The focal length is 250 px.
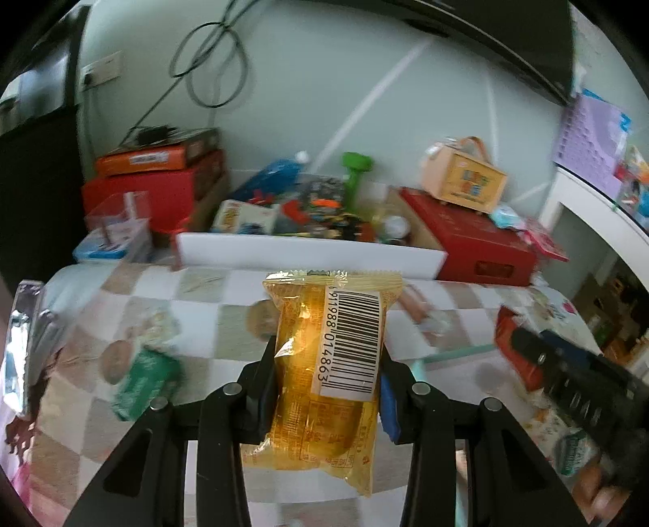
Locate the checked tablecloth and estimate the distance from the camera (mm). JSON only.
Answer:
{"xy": [203, 324], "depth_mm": 237}

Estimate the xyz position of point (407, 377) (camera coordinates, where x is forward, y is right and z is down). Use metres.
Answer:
(0.089, 0.033, 0.039)

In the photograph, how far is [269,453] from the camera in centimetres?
8.4

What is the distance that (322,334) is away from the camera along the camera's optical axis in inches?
3.53

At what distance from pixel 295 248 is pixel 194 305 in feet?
0.492

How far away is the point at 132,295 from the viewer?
240 mm

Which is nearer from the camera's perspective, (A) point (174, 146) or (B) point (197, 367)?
(B) point (197, 367)

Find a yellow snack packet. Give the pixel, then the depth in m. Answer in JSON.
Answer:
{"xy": [329, 365], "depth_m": 0.085}

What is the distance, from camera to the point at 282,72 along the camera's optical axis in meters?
0.404

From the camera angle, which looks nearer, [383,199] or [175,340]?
[175,340]

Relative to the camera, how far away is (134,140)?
371mm

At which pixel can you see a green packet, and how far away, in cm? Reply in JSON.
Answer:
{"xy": [142, 381], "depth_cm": 15.6}

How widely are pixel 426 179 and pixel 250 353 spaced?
57.1 cm

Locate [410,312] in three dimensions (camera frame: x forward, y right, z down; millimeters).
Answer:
(299, 109, 42)

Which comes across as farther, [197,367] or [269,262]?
[269,262]

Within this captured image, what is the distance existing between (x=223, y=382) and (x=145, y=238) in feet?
1.141

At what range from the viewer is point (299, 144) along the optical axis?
524 millimetres

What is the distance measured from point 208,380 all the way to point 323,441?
0.155 m

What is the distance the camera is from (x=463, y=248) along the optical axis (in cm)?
42.6

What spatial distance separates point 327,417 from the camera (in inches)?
3.36

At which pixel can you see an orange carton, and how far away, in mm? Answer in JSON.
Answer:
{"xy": [463, 178], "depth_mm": 494}
